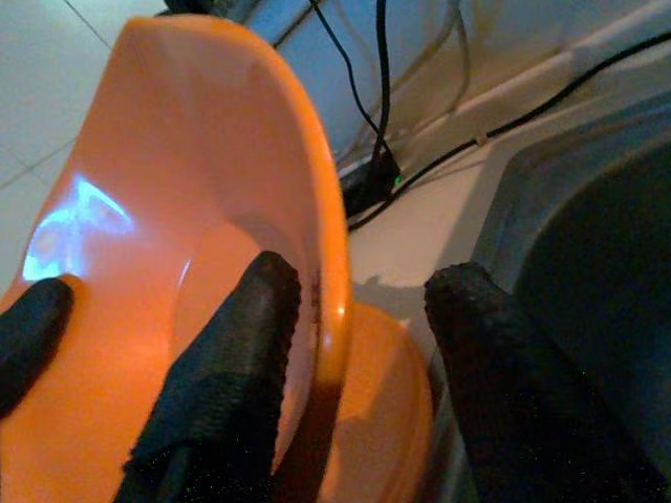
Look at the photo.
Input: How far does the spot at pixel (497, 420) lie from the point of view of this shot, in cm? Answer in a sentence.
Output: In camera coordinates, the spot at pixel (497, 420) has a depth of 6.7 centimetres.
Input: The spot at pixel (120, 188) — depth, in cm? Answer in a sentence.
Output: The distance between the lens and the spot at pixel (120, 188) is 18.6 centimetres.
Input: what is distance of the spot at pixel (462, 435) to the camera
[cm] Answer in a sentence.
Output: The range from the camera to the spot at pixel (462, 435) is 7.8 centimetres.
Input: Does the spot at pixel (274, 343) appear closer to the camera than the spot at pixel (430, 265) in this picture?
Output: Yep
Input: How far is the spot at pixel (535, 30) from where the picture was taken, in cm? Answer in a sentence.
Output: From the viewpoint of this photo, the spot at pixel (535, 30) is 32.1 centimetres away.
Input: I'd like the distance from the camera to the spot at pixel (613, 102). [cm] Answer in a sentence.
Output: The range from the camera to the spot at pixel (613, 102) is 29.8 centimetres.
